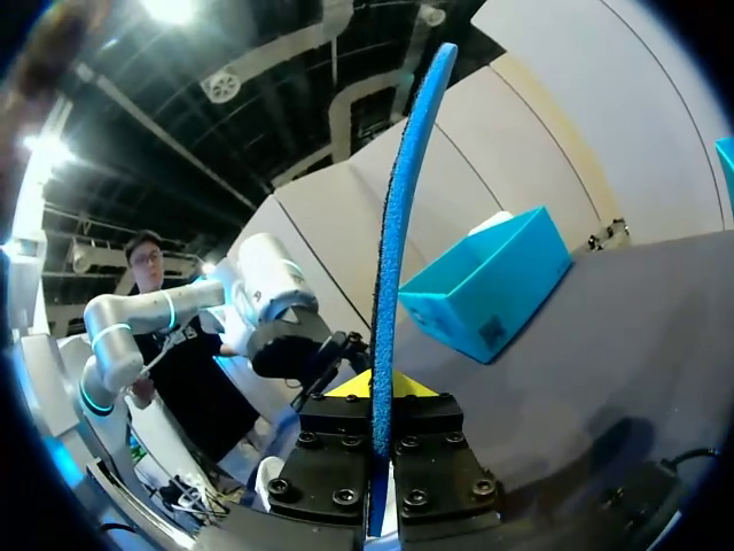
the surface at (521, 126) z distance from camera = 4.8 feet
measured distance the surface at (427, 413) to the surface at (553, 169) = 7.3 feet
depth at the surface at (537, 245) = 1.3 feet
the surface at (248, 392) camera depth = 5.5 feet
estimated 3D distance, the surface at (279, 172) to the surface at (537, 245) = 20.2 feet
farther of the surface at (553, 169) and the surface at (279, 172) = the surface at (279, 172)
